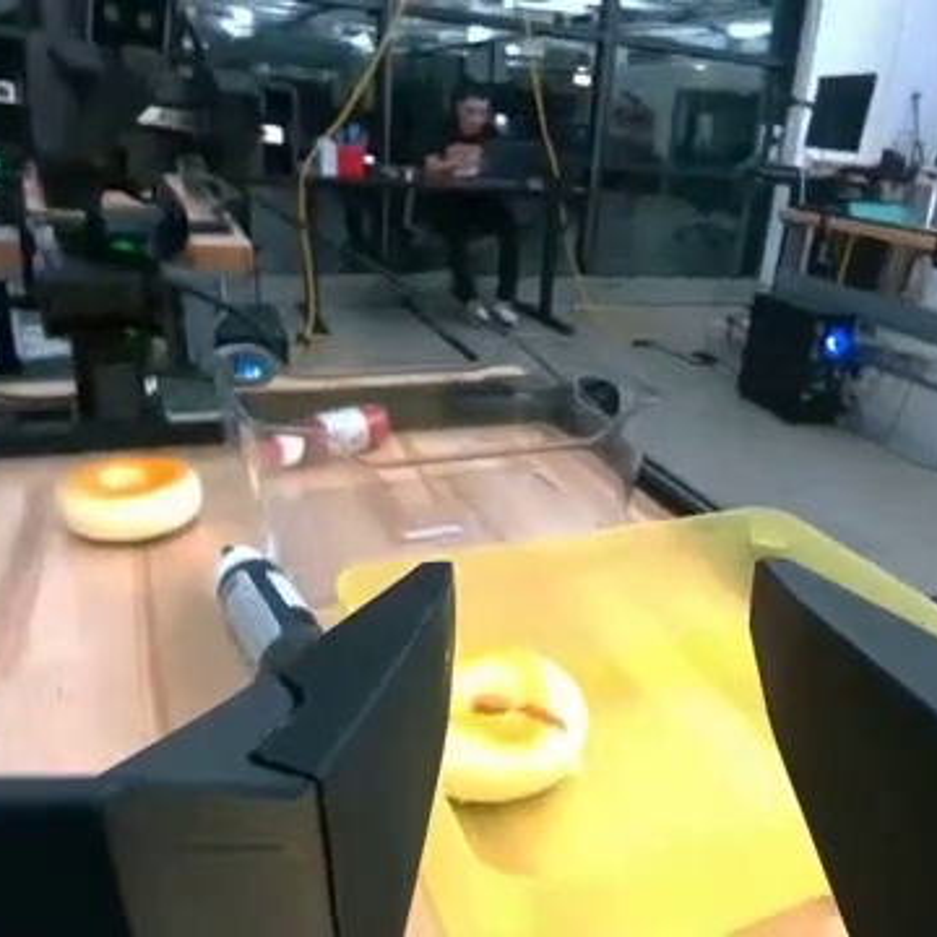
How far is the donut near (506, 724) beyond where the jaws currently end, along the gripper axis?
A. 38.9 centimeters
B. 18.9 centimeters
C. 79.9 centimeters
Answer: B. 18.9 centimeters
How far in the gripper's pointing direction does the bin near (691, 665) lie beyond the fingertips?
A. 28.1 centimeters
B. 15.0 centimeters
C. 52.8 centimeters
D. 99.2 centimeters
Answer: A. 28.1 centimeters
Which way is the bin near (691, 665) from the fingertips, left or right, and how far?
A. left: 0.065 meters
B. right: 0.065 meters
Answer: B. right: 0.065 meters
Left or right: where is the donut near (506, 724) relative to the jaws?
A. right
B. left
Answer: B. left
